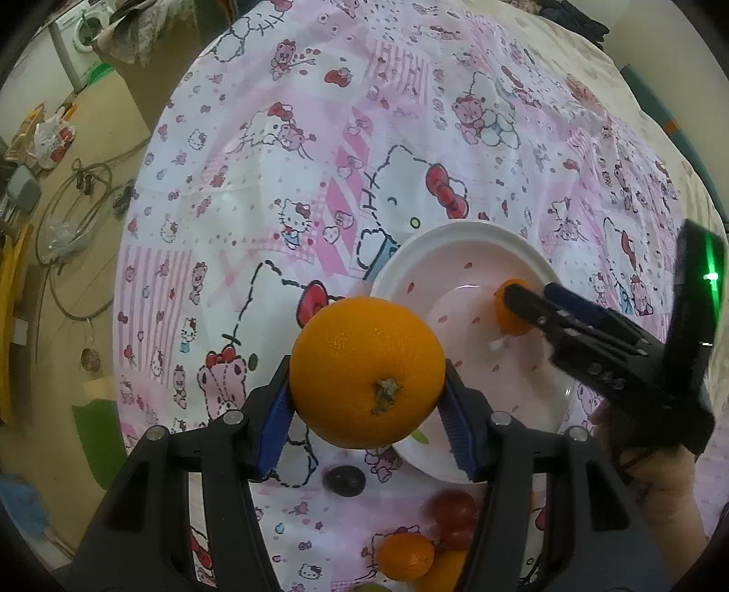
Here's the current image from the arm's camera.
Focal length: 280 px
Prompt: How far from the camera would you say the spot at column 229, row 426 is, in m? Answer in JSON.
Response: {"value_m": 0.069}

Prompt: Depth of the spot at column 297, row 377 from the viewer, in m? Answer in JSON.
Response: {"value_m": 0.090}

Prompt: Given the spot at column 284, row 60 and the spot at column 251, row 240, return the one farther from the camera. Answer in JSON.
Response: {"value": "spot at column 284, row 60"}

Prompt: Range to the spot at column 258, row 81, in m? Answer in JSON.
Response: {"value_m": 0.196}

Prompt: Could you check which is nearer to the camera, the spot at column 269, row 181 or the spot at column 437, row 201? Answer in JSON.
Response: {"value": "spot at column 269, row 181"}

